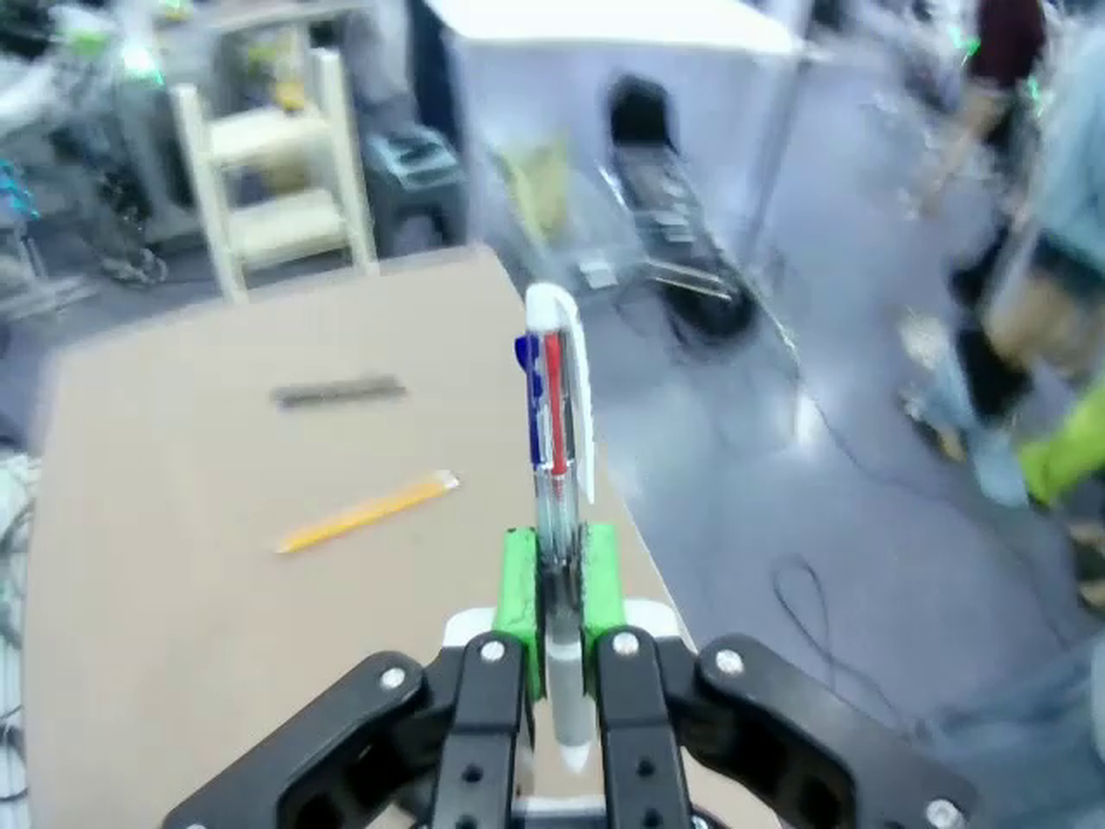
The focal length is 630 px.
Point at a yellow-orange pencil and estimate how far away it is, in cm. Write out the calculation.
Pixel: (442, 482)
Edge pixels: (280, 552), (455, 476)
Size in pixels = sqrt((455 - 280)^2 + (552 - 476)^2) = 191 px
Physical size ≈ 16.9 cm
Depth = focal length * physical size / size in pixels = 630 * 16.9 / 191 = 55.7 cm
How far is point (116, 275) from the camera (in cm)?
201.1
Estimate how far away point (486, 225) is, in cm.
234.0
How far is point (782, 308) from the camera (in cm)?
220.1
